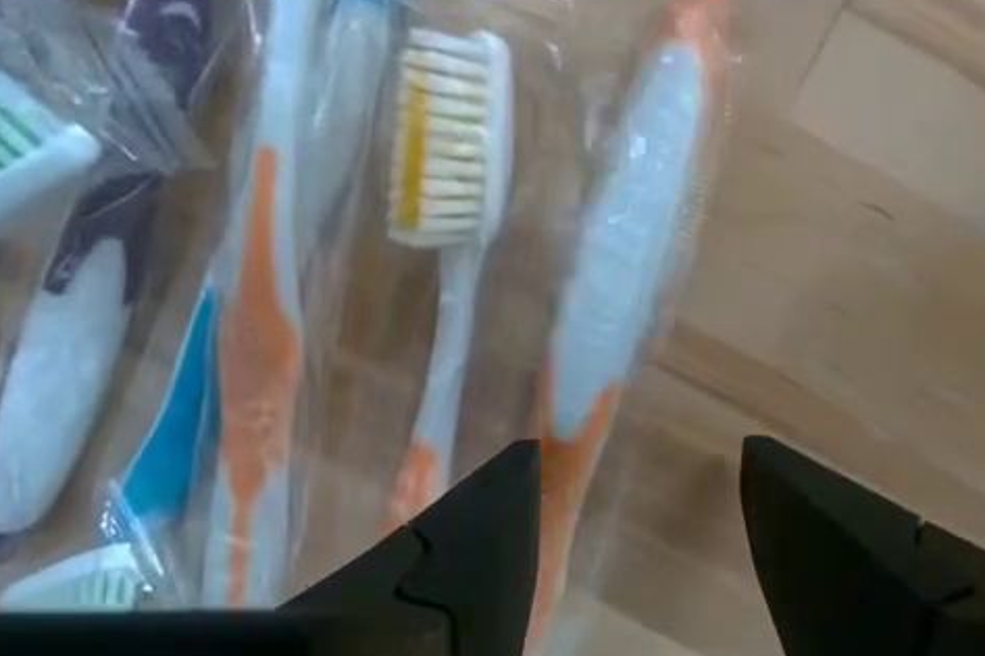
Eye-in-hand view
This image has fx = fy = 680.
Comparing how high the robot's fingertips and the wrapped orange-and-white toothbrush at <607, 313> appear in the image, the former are lower.
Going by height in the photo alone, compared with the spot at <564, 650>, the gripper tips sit higher.
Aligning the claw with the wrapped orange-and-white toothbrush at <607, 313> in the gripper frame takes 1 cm left and 2 cm up.
